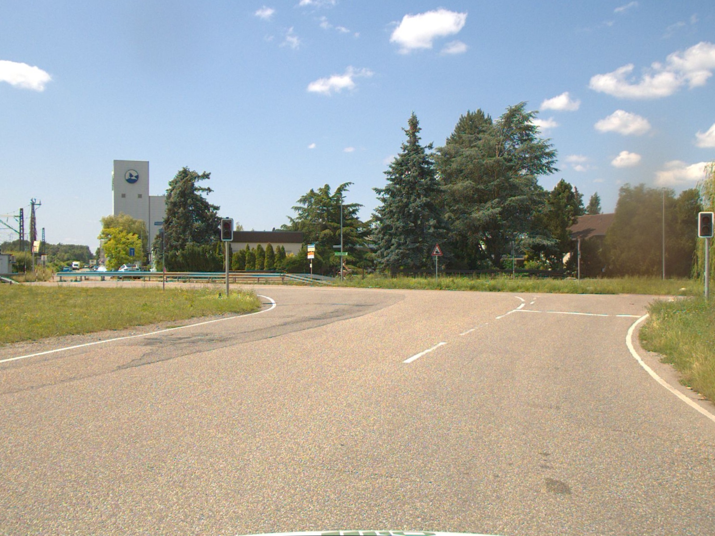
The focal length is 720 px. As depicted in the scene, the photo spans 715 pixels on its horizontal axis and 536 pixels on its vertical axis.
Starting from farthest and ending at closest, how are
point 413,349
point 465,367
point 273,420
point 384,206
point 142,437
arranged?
1. point 384,206
2. point 413,349
3. point 465,367
4. point 273,420
5. point 142,437

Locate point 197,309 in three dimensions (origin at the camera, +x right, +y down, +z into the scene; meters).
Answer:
(-4.84, 1.20, 21.76)

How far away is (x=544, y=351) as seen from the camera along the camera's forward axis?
1265cm

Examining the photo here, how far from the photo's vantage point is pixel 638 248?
227ft

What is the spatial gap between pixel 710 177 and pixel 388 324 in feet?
128

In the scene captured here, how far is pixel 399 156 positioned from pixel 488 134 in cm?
1296

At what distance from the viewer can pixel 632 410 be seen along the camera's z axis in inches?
312

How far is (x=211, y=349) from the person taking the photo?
12098 mm

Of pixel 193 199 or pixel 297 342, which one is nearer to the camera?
pixel 297 342

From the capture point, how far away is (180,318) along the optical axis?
18.8 meters

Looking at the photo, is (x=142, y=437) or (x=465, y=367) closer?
(x=142, y=437)

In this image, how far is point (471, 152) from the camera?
230 ft

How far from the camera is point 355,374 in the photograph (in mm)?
9897

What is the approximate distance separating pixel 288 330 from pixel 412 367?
557cm

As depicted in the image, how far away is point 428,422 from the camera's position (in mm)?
6993

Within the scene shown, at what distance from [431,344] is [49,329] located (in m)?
8.16

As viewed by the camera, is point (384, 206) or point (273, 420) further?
point (384, 206)

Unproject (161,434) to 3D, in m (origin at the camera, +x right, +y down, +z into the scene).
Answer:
(-1.70, 1.37, 6.22)

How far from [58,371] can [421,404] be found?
195 inches

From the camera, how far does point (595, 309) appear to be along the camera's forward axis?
22.9 metres

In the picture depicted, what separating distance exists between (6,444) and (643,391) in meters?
7.14

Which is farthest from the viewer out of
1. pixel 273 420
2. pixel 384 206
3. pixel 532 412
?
pixel 384 206

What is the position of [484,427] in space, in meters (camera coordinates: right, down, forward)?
(1.19, 1.43, 6.82)
